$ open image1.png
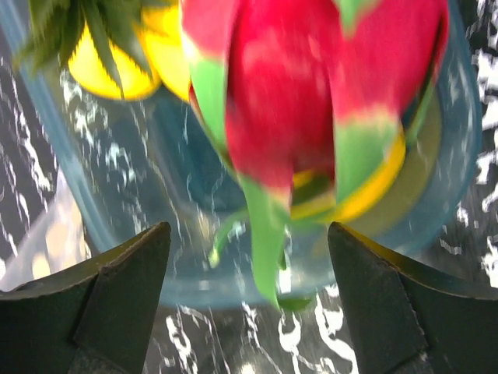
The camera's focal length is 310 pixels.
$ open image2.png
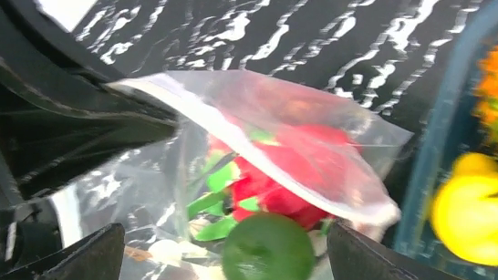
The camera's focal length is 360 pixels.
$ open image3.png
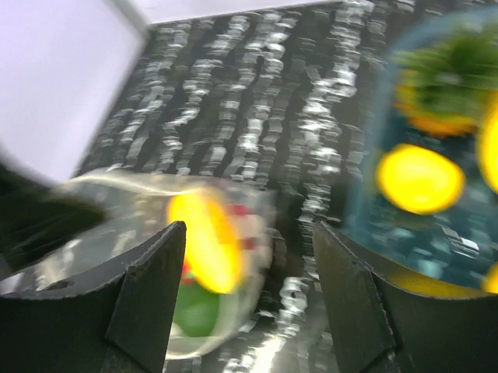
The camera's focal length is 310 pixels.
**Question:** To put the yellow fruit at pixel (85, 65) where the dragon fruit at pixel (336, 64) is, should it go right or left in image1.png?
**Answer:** right

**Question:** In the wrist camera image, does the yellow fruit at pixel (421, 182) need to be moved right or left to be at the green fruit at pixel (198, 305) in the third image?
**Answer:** left

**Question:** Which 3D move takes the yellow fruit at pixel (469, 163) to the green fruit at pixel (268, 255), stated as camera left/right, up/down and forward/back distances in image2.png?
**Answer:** 16.2 cm left, then 6.6 cm down, then 2.8 cm back

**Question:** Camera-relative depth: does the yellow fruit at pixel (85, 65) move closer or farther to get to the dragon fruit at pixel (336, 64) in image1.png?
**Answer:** closer

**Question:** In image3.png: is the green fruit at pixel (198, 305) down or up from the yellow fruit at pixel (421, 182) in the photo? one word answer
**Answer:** down

